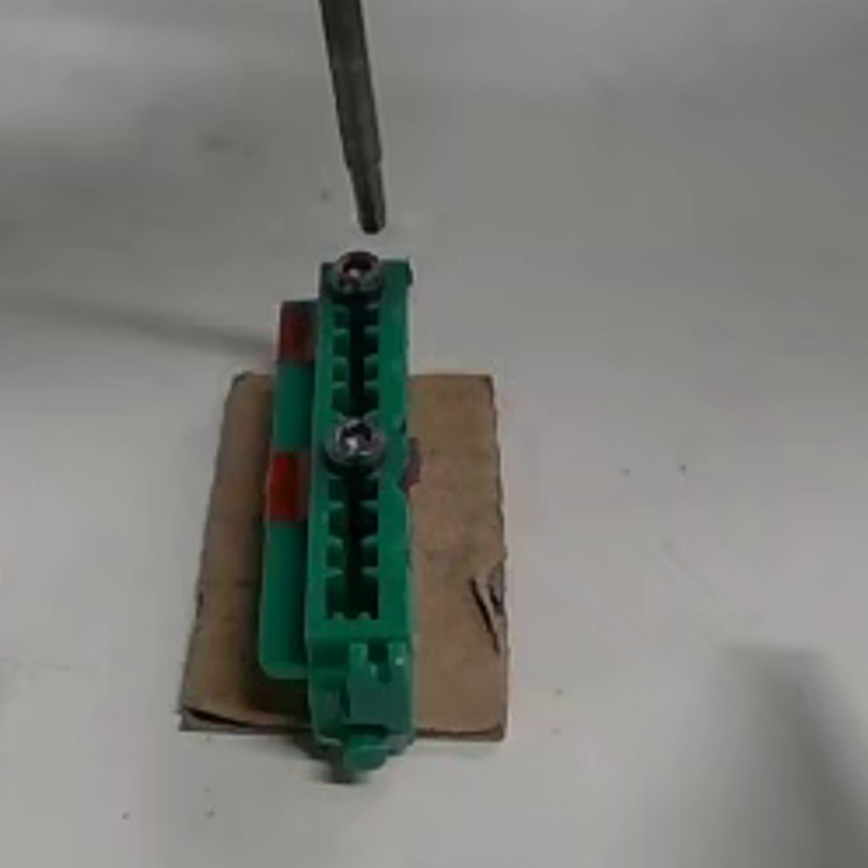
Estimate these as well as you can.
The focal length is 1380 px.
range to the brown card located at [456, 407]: 0.13 m
